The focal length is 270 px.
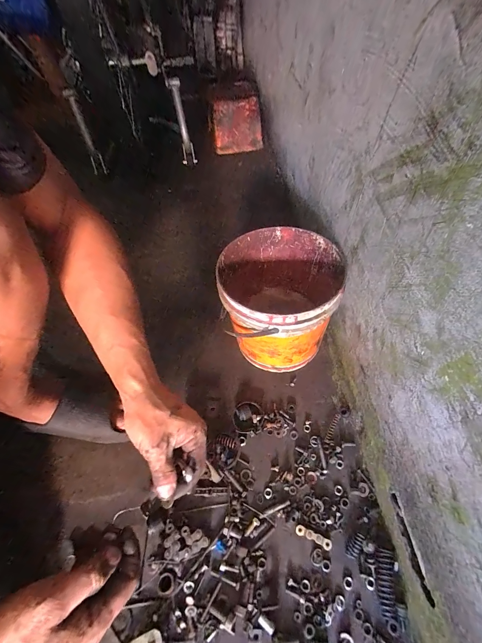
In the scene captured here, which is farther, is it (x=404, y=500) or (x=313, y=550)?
(x=313, y=550)

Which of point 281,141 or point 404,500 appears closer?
point 404,500

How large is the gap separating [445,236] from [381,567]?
397 mm

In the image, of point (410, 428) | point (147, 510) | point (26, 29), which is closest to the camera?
point (410, 428)

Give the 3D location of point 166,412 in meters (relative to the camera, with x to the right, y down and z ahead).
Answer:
(-0.078, 0.100, 0.291)

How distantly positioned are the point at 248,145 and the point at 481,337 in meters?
1.121

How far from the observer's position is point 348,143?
1.218 ft

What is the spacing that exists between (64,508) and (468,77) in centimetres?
63.7

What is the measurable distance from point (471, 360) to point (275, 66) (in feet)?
3.524

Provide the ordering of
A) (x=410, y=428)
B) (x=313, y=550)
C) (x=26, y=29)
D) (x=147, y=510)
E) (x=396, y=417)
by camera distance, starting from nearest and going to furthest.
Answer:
1. (x=410, y=428)
2. (x=396, y=417)
3. (x=313, y=550)
4. (x=147, y=510)
5. (x=26, y=29)

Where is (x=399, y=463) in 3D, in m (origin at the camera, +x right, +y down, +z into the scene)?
(0.192, 0.172, 0.300)

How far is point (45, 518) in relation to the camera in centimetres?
39.5

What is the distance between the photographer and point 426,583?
0.866 feet

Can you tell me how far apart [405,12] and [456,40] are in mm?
86

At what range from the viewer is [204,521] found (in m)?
0.373

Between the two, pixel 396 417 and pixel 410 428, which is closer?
pixel 410 428

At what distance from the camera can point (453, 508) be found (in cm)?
21.6

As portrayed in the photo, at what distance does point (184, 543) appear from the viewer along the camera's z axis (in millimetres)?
349

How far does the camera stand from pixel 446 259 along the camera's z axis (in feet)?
0.680

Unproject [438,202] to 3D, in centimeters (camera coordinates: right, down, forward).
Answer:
(15.9, -9.3, 21.2)

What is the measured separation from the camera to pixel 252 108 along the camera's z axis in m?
1.021

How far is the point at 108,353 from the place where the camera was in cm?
31.8

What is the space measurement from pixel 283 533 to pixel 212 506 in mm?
107
